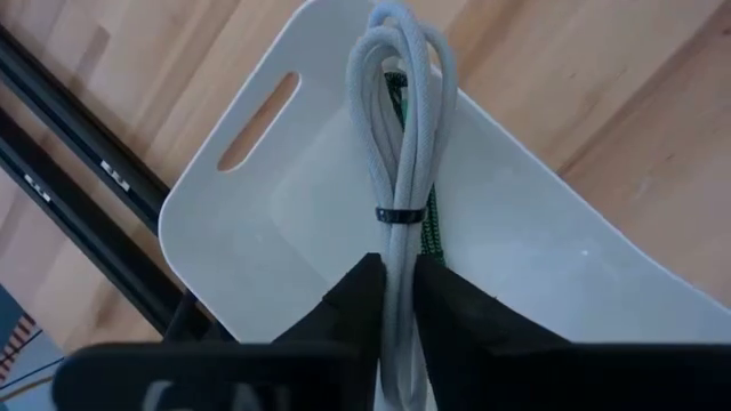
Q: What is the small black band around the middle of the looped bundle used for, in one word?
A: Fastening
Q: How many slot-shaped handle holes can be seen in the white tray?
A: Just one.
Q: Could you work out how far sideways the hand needs to shift to line up with the white tray at pixel 286,195 in m? Digits only. Use signs: + is right.
A: -0.062
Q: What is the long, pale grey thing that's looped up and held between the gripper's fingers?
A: It is a bundled cord or cable.
